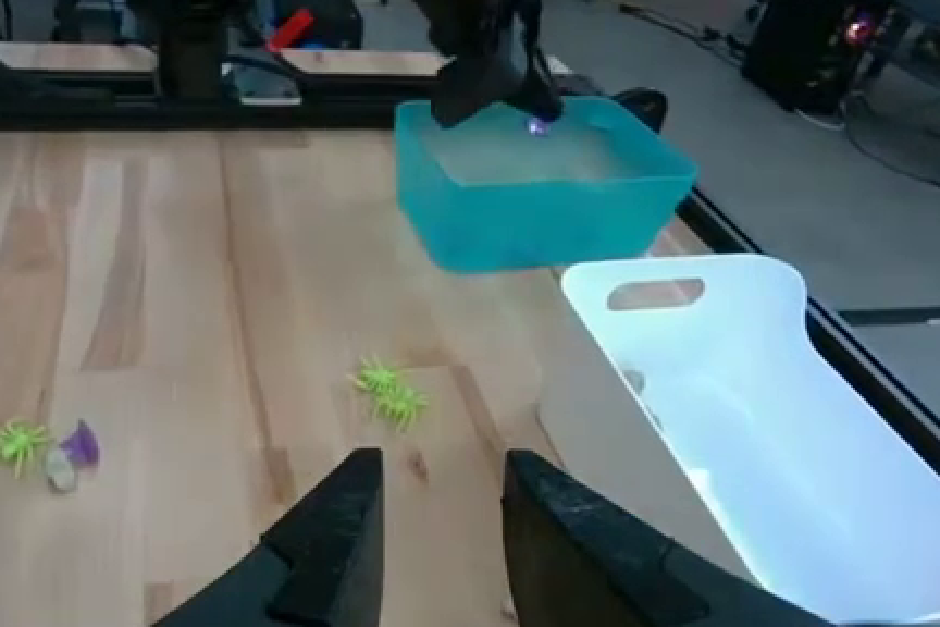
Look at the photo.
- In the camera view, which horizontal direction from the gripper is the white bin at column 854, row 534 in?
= right
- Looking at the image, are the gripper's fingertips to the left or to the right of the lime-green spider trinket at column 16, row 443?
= right
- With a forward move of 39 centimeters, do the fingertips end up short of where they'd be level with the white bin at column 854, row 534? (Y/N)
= N.
